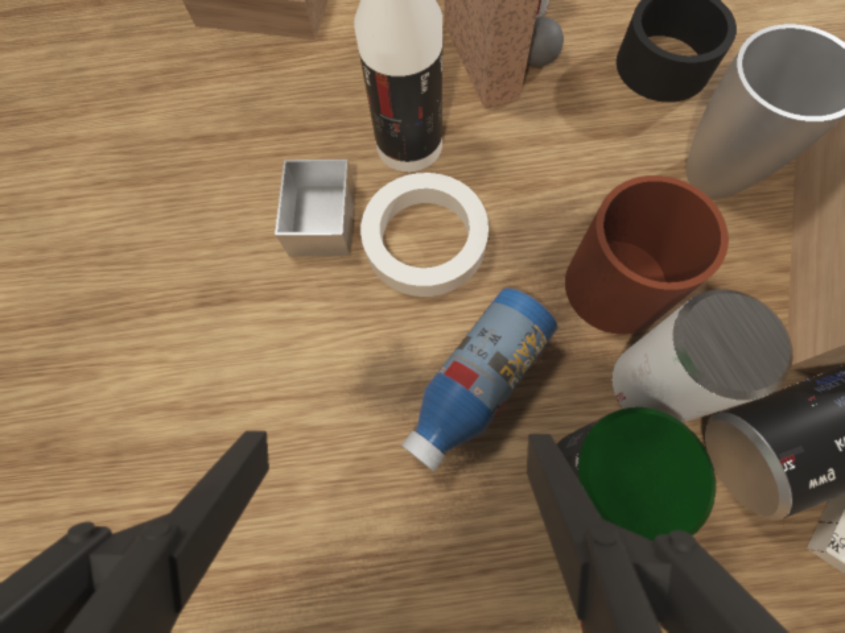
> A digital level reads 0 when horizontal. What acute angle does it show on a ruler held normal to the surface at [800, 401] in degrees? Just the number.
44
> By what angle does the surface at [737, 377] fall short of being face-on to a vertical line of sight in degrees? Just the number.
0
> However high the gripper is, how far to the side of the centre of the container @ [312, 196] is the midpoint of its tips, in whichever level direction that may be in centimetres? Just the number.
24.2
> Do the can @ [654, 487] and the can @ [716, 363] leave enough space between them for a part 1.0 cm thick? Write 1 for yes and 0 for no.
1
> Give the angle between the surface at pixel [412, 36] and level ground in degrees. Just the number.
65
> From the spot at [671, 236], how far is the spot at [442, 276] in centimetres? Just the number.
17.9
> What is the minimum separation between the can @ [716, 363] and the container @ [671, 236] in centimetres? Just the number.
1.1
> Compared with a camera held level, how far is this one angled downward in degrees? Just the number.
70
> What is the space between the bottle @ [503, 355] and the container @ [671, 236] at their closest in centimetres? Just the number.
3.3
